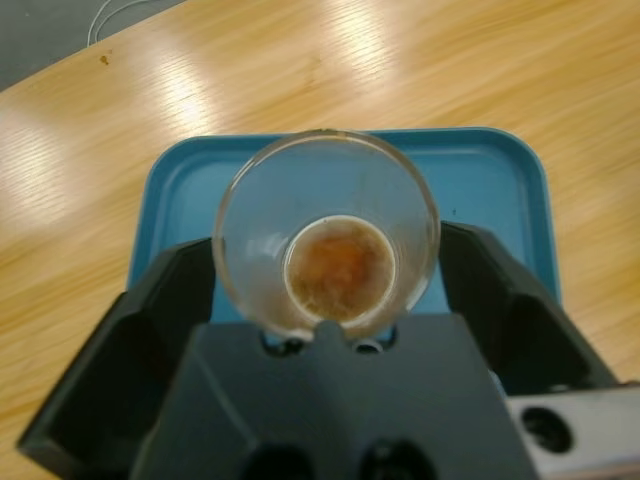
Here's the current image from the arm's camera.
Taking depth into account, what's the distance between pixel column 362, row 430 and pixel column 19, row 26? 2528 millimeters.
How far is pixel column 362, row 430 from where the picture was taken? 42 millimeters.
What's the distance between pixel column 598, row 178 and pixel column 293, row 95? 200 millimeters.
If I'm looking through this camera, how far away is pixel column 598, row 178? 173 millimeters.
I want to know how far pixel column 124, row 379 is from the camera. 69 millimeters.
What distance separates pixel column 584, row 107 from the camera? 183 millimeters.
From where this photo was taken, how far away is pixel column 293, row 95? 209 millimeters.
